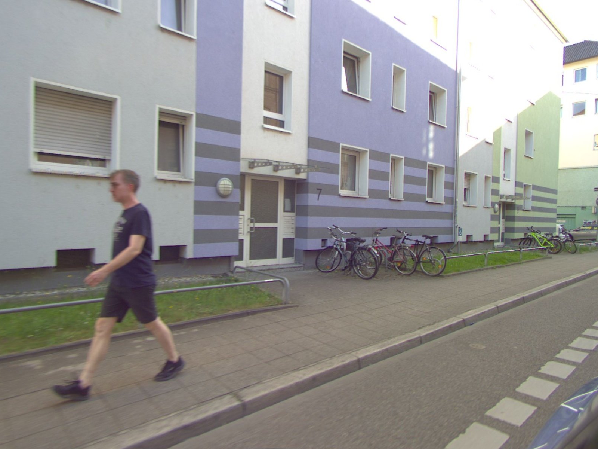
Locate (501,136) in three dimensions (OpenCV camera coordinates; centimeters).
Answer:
(924, -388, 1757)

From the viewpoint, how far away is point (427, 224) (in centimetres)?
1330

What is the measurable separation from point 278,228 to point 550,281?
6772 millimetres

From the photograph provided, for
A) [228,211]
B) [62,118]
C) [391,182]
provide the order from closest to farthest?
1. [62,118]
2. [228,211]
3. [391,182]

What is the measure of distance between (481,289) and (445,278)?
106 cm

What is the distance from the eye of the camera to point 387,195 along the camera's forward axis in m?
11.7

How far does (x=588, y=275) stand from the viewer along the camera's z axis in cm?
1174

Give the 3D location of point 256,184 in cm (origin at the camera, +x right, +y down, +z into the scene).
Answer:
(-102, -93, 890)

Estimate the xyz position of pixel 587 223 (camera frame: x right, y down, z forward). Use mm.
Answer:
(23140, -76, 31418)

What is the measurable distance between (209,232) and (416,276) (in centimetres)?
493

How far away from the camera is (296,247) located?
9.79 metres

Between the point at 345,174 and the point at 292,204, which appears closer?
the point at 292,204

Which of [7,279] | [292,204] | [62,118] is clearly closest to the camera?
[7,279]

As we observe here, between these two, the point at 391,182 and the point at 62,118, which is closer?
the point at 62,118

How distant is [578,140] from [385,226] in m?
34.0

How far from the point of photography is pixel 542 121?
2127 centimetres

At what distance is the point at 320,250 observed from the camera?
31.4ft

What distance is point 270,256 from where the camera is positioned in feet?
30.2

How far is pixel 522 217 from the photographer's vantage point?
1970 centimetres

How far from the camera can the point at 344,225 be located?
34.1 feet

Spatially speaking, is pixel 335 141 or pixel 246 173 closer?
pixel 246 173

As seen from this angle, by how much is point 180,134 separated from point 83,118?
1.85 meters

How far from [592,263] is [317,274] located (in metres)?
11.2
